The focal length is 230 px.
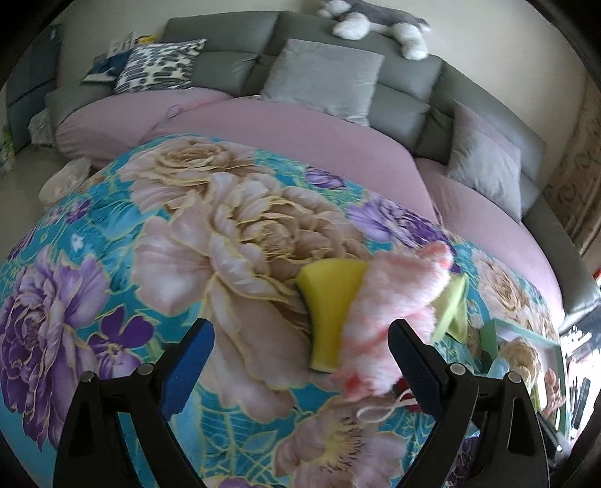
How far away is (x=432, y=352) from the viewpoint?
0.079 meters

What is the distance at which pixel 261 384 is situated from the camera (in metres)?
0.156

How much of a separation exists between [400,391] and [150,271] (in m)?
0.254

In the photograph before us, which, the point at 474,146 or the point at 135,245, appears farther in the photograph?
the point at 474,146

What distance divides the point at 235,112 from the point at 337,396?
66.2cm

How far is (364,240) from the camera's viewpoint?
0.940ft

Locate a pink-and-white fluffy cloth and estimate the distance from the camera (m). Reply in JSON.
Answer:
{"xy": [390, 311], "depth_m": 0.144}

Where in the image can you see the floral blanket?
[94,240]

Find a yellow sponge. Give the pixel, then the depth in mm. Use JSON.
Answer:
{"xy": [331, 311], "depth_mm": 173}

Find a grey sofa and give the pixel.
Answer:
(233,63)

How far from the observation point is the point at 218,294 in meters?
0.191

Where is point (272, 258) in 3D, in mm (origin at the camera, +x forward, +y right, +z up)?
(228, -27, 0)

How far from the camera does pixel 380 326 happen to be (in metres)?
0.138

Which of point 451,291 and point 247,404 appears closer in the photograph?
point 247,404

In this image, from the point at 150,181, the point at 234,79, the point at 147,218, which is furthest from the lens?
the point at 234,79

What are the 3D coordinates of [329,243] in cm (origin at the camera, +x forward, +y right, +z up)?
(26.5, 3.5, 1.7)

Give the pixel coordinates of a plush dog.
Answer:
(375,18)

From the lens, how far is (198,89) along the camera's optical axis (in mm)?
721

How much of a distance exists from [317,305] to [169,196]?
217 mm

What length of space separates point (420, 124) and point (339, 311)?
953 mm

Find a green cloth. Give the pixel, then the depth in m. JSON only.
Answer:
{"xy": [453, 311], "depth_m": 0.190}

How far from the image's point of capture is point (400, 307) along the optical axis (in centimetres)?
14.7

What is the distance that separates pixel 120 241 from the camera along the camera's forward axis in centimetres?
18.9
